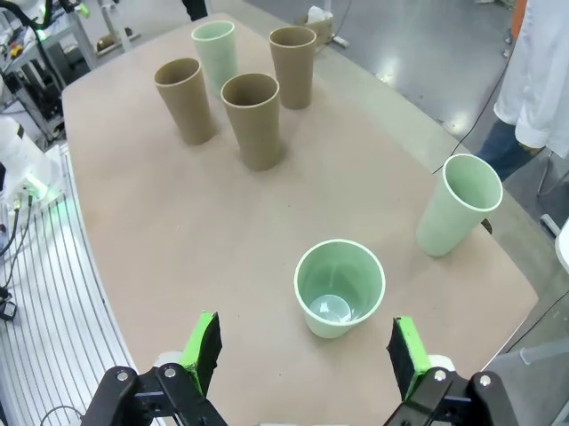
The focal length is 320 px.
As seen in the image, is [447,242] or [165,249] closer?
[447,242]

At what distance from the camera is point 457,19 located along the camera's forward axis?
2609 millimetres

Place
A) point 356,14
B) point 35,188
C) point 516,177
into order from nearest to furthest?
point 35,188 < point 516,177 < point 356,14

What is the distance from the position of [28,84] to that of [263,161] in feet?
7.760

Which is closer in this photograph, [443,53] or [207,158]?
[207,158]

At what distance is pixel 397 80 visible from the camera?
2070 millimetres

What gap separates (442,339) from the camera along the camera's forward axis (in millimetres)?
409

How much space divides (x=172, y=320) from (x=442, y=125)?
6.497ft

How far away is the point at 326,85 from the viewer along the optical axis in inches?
27.14

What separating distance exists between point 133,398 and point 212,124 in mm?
592

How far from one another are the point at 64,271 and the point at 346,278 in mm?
668

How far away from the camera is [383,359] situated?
405mm

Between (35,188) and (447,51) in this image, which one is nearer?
(35,188)

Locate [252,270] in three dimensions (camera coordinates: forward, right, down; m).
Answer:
(0.484, -0.049, 0.076)

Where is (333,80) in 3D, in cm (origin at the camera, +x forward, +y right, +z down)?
(209.5, 34.2, -98.3)

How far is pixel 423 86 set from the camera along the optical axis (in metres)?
2.031

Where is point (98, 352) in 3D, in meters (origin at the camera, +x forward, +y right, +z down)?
(0.554, -0.389, 0.276)

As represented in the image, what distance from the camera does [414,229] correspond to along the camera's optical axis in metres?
0.500

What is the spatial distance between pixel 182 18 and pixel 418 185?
314.2 cm

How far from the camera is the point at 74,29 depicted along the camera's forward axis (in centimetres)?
156.9

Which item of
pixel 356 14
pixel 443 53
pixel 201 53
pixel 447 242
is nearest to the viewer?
pixel 447 242

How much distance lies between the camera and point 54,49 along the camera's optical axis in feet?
5.619

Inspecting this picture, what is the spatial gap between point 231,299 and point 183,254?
11.3 cm
